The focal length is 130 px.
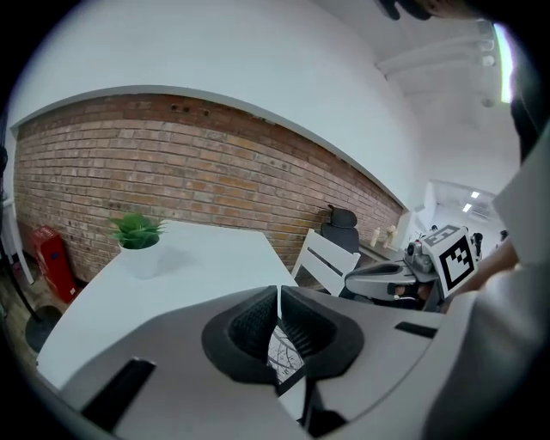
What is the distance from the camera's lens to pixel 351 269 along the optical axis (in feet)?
1.73

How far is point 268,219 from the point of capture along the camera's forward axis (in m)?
0.86

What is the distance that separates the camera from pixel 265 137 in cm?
69.7

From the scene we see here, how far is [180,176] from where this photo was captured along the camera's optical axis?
58.7 cm

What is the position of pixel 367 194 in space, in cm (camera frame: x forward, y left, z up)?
(122.3, -97.3, 28.9)

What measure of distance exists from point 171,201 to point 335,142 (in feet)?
3.50

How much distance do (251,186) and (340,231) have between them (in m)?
0.71

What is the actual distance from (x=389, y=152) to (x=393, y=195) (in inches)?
22.59

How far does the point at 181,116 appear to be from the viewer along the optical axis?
0.49 meters

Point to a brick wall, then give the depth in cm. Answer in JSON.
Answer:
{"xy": [173, 164], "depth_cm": 55.2}

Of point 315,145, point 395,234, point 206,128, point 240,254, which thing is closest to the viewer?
point 240,254

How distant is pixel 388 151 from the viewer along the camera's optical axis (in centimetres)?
101.0

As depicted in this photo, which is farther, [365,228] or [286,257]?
[365,228]

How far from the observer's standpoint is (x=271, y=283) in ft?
1.28

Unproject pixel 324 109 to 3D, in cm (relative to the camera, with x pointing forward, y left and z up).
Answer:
(64.0, -29.7, 70.4)

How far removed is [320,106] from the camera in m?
0.63

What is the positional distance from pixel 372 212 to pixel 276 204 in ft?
4.14

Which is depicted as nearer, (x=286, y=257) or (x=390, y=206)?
(x=286, y=257)
